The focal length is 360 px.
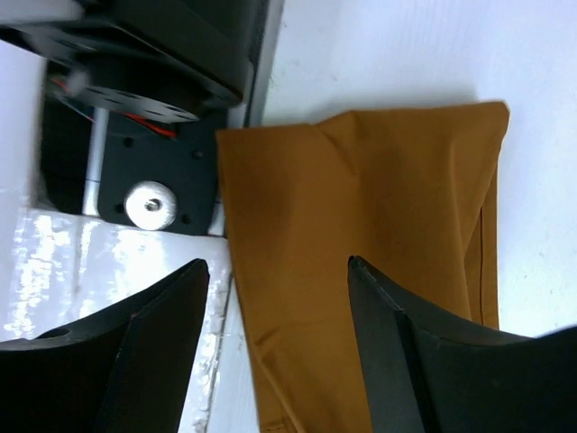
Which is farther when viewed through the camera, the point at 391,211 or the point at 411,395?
the point at 391,211

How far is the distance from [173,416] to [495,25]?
0.278 meters

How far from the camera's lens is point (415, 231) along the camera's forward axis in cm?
21.9

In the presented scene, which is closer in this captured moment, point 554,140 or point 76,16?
point 76,16

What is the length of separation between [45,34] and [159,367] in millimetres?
95

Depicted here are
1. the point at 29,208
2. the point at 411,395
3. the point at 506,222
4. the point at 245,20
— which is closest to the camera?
the point at 411,395

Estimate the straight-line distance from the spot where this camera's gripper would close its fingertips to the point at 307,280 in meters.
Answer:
0.079

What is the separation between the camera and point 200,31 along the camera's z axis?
93 millimetres

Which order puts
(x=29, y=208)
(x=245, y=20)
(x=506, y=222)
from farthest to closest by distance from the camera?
(x=506, y=222) > (x=29, y=208) > (x=245, y=20)

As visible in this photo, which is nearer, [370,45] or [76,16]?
[76,16]

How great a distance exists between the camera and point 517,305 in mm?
254

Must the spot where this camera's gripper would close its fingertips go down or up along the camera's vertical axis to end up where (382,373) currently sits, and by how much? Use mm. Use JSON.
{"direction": "down", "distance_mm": 22}

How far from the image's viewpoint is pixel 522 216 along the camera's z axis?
0.808ft

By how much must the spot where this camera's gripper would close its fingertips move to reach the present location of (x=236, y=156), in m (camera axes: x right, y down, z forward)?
(-0.027, -0.057, 0.066)

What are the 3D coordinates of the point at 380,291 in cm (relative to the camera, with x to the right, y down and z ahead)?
(2.6, 2.1, 10.2)

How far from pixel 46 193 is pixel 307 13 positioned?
0.196 m

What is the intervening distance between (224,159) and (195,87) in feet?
0.326

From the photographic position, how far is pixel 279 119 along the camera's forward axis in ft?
0.734

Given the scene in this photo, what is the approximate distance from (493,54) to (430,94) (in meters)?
0.050

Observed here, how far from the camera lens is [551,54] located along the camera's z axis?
9.24 inches

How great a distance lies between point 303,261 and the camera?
22.3 cm

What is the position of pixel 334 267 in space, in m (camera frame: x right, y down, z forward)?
(0.027, 0.030, 0.223)

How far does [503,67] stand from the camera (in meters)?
0.233

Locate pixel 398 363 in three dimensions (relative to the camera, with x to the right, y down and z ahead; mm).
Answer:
(24, 32, 80)

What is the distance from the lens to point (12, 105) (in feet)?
0.681

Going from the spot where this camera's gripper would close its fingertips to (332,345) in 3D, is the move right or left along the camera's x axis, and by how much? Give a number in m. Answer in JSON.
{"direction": "right", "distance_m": 0.032}

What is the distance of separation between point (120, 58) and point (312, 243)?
0.488 feet
